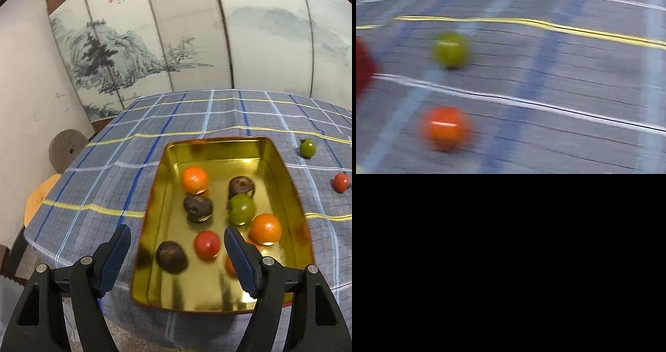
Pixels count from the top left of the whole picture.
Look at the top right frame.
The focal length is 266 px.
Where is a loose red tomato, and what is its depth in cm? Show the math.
Location: (446, 128)
Edge pixels: (447, 106), (447, 151)
Size in pixels = 151 - 106 = 45 px
Physical size ≈ 3.1 cm
Depth = focal length * physical size / size in pixels = 266 * 3.1 / 45 = 18.3 cm
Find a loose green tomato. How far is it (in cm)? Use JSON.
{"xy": [450, 50], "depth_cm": 23.7}
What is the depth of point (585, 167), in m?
0.17
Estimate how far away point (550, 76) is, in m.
0.23
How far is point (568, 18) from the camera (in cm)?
29.4
